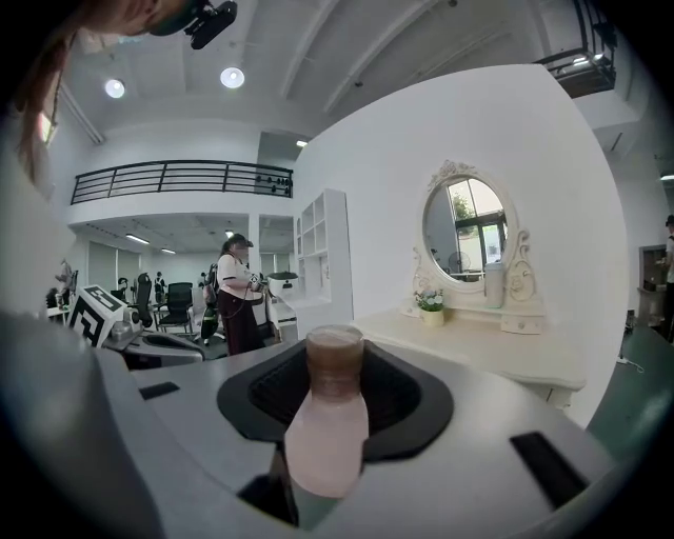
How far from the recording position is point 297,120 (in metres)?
3.714

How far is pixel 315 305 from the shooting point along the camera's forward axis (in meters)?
1.398

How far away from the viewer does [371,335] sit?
720mm

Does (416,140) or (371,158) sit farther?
(371,158)

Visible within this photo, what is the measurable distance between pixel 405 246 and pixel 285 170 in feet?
12.793

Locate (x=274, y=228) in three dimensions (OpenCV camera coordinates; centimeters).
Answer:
(-183.5, -107.5, 438.5)

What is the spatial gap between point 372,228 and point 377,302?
628 millimetres

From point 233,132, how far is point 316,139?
2937mm

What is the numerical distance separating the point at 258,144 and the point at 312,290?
426.7cm

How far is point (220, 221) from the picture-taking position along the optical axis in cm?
346.1

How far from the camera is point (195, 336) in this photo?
1.997 meters

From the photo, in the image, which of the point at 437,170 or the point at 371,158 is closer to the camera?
the point at 437,170

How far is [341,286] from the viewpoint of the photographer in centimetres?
155.0

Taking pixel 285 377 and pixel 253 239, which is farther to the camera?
pixel 253 239

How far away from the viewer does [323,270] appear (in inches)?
82.60

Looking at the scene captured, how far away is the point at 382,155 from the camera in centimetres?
113.8

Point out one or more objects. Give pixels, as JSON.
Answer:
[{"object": "bottle", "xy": [328, 435]}]

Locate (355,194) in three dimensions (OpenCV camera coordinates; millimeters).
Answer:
(178, -714, 1499)
